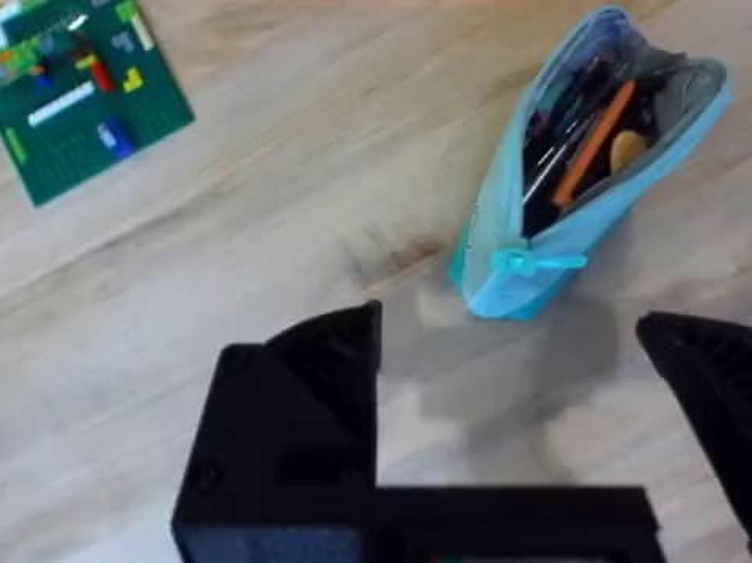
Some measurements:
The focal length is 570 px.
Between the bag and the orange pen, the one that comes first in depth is the bag.
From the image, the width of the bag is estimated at 10 cm.
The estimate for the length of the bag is 23 cm.
